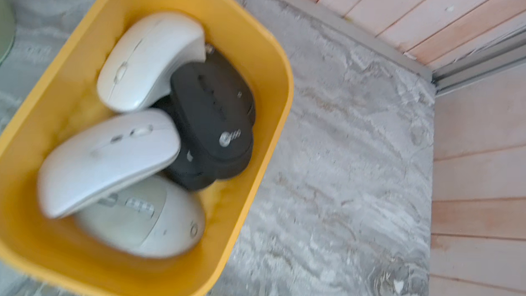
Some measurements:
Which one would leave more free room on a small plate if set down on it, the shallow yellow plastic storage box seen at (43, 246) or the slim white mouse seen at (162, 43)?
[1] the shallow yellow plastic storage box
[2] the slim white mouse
[2]
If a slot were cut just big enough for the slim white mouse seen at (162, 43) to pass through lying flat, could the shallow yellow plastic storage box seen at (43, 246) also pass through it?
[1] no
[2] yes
[1]
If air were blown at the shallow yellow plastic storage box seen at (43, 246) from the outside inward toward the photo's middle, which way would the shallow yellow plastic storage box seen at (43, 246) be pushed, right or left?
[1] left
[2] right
[2]
